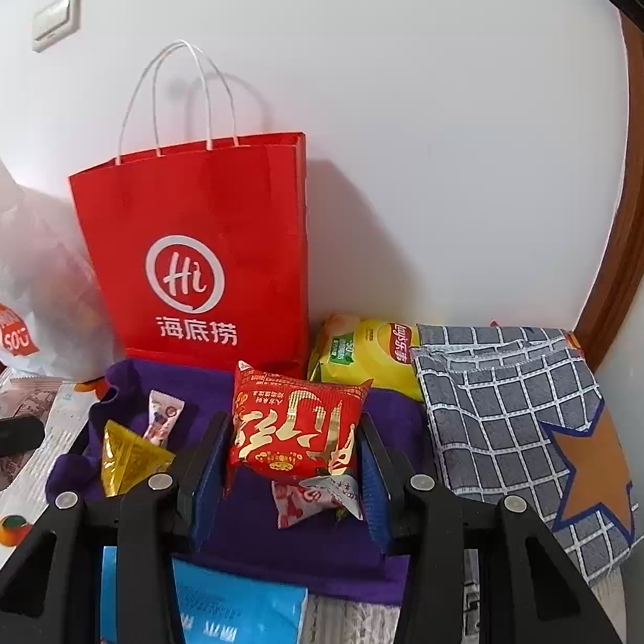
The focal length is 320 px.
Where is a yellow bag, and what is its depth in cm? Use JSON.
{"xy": [353, 352], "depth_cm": 36.2}
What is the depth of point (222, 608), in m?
0.148
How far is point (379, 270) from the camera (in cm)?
38.3
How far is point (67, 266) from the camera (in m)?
0.325
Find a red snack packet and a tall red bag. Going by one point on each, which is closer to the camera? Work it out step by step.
Red snack packet: at (294, 427), depth: about 9.6 cm
Tall red bag: at (195, 238), depth: about 26.3 cm
Depths: 9.6 < 26.3
Closer: red snack packet
